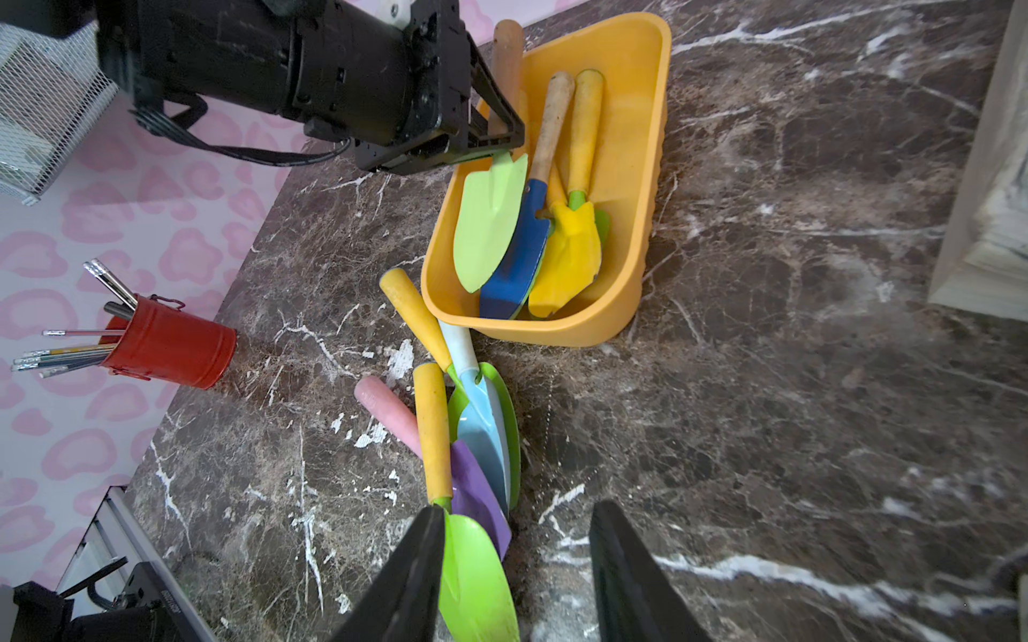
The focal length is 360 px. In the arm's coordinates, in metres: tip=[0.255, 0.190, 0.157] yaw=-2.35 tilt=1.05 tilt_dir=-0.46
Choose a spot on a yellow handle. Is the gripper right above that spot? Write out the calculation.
Yellow handle: pixel (394, 284)
Where the gripper would land: (633, 533)
Offset right in the image: about -0.162 m
Offset up in the image: about 0.176 m
Image right, in the arm's axes = (cos(yaw), sin(yaw)) = (cos(-2.35), sin(-2.35)) = (-0.703, -0.711)
Image up, in the arm's axes = (-sin(yaw), cos(yaw)) = (0.711, -0.703)
Move = offset right * image right + offset up * image up = -0.162 * (-0.703, -0.711) + 0.176 * (0.711, -0.703) = (0.239, -0.009) m
New position = tip + move = (0.255, 0.190) + (0.239, -0.009) = (0.494, 0.181) m
Distance to move = sqrt(0.239^2 + (-0.009)^2) = 0.239 m
Lined up (within 0.02 m)? 0.239 >= 0.02, so no
